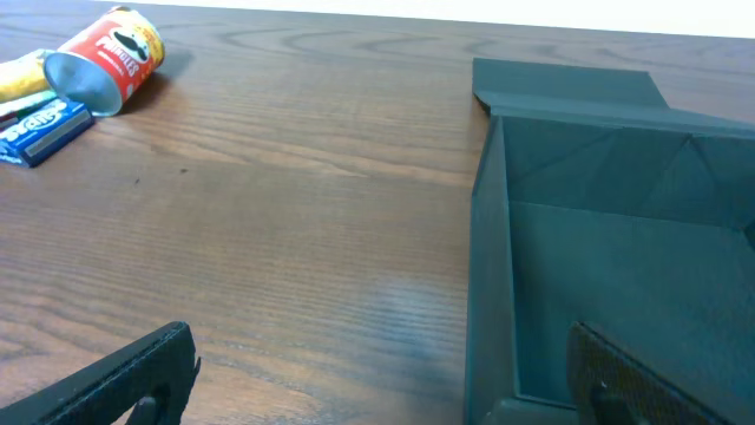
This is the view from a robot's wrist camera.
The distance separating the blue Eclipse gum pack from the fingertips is thirty-nine centimetres.
